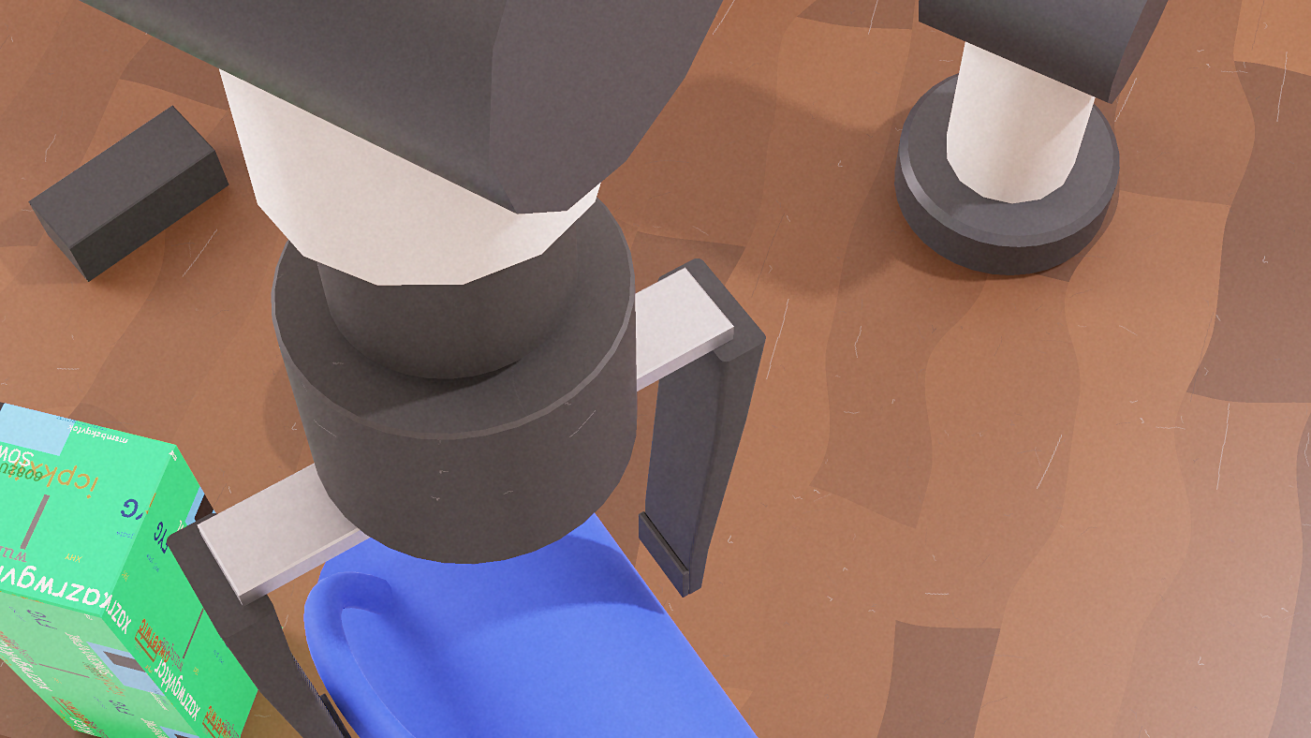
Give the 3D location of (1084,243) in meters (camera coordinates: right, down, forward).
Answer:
(0.216, -0.064, 0.932)

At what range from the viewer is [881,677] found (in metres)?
0.84

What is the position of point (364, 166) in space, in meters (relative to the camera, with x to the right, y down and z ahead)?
(-0.045, -0.031, 0.286)

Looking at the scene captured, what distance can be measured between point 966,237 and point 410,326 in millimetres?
612

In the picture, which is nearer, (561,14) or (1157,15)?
(561,14)

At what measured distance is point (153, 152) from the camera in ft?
3.09

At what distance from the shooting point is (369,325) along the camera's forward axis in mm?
340

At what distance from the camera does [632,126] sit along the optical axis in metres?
0.29

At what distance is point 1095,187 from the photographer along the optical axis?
3.012ft

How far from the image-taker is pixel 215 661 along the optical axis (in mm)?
778

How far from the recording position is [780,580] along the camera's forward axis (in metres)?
0.86

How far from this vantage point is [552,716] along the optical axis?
48.5cm

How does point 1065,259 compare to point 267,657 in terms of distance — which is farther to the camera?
point 1065,259

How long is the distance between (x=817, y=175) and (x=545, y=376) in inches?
24.89

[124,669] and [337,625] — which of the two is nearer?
[337,625]

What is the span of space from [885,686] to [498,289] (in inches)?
21.52

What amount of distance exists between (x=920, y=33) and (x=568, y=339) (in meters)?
0.69
